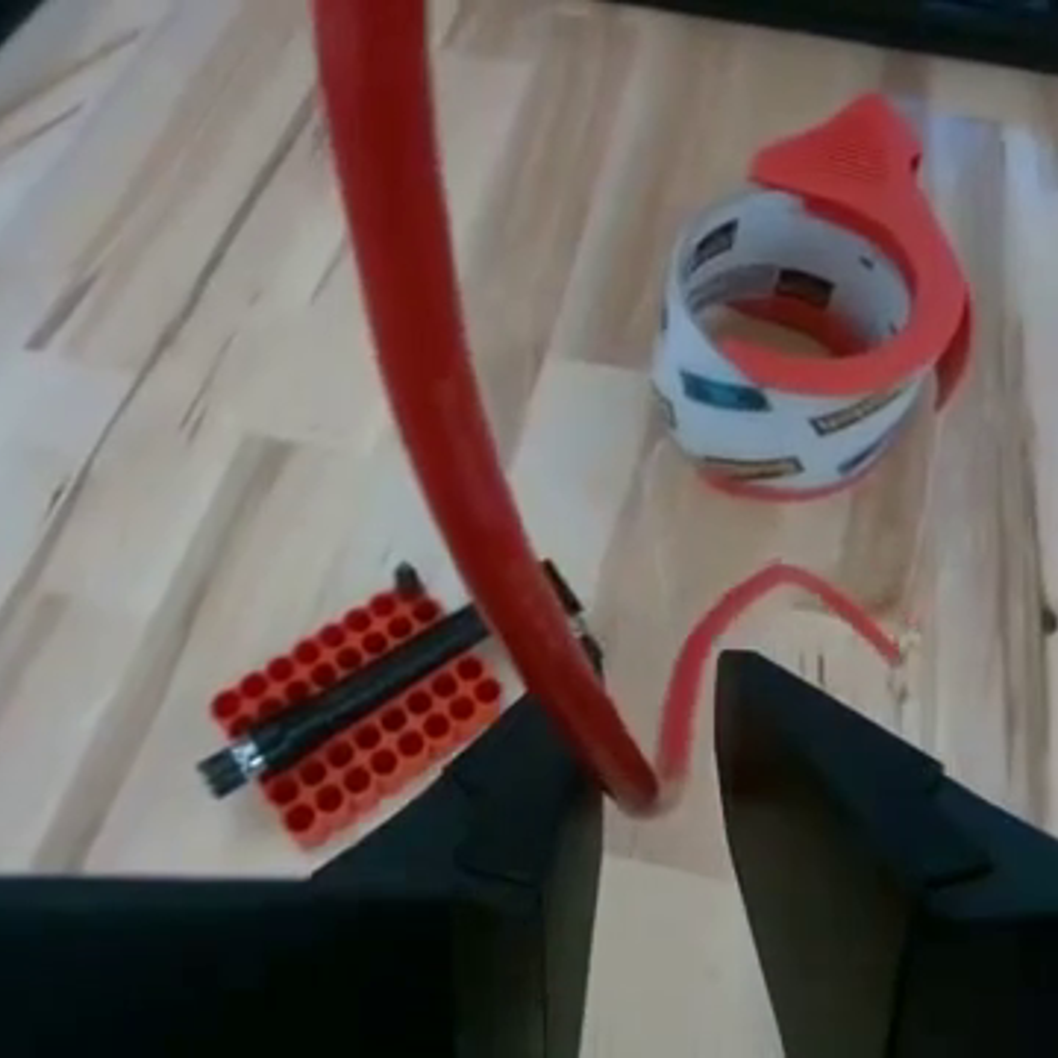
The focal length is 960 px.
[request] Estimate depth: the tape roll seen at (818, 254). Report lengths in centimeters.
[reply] I'd estimate 31.4 cm.
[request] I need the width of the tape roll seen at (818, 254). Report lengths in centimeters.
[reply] Something like 9.5 cm.
